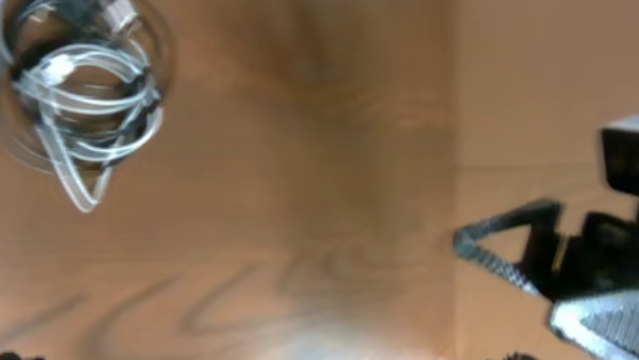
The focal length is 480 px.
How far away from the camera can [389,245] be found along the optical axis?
765 mm

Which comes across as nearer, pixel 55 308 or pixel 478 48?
pixel 55 308

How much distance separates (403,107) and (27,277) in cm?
63.4

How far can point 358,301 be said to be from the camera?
2.243 ft

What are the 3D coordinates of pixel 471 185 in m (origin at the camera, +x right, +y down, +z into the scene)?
(0.297, 0.013, 0.993)

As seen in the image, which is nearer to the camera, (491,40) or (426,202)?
(426,202)

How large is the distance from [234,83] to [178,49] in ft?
0.24

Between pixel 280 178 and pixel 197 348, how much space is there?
20.5cm

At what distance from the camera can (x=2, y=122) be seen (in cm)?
29.9

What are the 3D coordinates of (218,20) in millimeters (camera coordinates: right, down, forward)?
(-99, -155, 469)

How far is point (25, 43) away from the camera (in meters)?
0.31

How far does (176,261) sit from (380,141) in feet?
1.36

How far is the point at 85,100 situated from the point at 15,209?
9.7 cm

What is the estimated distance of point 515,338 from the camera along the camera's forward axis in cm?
94.3

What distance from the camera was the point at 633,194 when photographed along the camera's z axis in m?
0.30

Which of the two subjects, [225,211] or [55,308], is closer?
[55,308]

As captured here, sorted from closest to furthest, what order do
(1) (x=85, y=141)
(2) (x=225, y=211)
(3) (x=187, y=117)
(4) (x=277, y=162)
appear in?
(1) (x=85, y=141) → (3) (x=187, y=117) → (2) (x=225, y=211) → (4) (x=277, y=162)

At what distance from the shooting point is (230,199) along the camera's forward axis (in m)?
0.47

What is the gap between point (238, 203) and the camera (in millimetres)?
485

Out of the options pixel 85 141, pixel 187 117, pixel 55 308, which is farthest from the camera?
pixel 187 117

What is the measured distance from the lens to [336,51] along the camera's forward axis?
647mm

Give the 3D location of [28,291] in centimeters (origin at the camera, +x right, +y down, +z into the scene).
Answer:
(-20.1, 7.6, 30.8)

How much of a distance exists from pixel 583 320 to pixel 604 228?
111 mm
